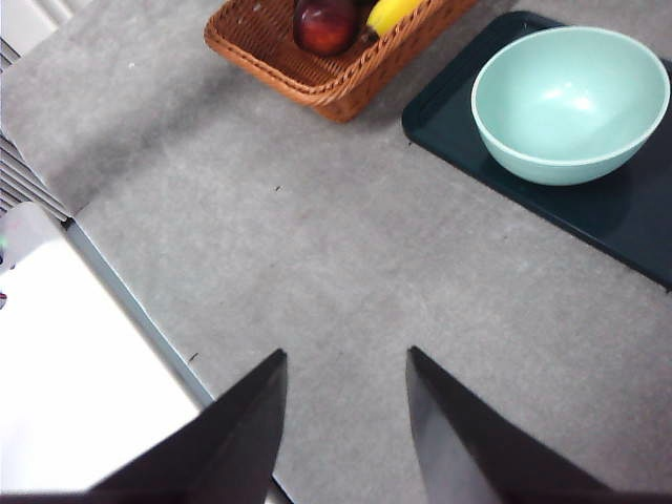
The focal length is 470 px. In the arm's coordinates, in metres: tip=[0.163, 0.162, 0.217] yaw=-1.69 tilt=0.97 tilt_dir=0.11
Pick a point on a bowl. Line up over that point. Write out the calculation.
Bowl: pixel (573, 100)
Spot straight below the gripper: (443, 469)
Error right in the image: about 0.128 m
Error up in the image: about 0.256 m
Image right, in the arm's axes = (cos(yaw), sin(yaw)) = (cos(-1.69), sin(-1.69)) = (-0.119, -0.993)
Image up, in the arm's axes = (-sin(yaw), cos(yaw)) = (0.993, -0.119)
Move = error right * image right + error up * image up = 0.128 * (-0.119, -0.993) + 0.256 * (0.993, -0.119) = (0.239, -0.158) m
Goal = tip + move = (0.163, 0.162) + (0.239, -0.158) = (0.402, 0.004) m
Distance to move = sqrt(0.239^2 + (-0.158)^2) = 0.287 m
Lined up before the move (within 0.02 m)? 0.287 >= 0.02, so no
